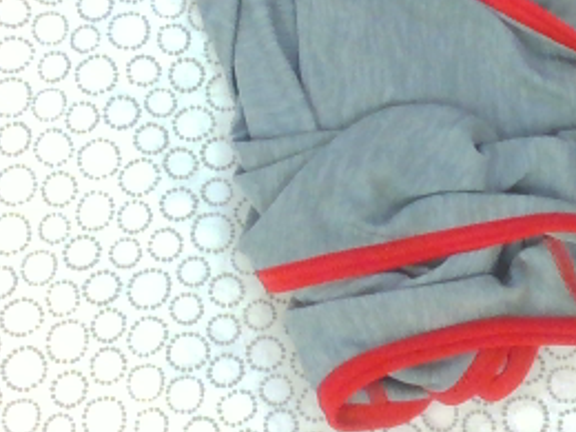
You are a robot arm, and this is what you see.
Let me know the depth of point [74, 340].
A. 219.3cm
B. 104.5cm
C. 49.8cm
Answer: C
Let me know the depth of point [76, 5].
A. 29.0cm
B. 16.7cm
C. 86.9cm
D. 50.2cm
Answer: D
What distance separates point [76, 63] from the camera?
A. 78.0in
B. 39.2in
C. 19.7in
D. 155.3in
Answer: C
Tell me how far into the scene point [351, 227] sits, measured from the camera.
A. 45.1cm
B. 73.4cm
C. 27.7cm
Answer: A
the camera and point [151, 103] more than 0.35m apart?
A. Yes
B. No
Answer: A
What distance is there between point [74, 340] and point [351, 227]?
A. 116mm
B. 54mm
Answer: A
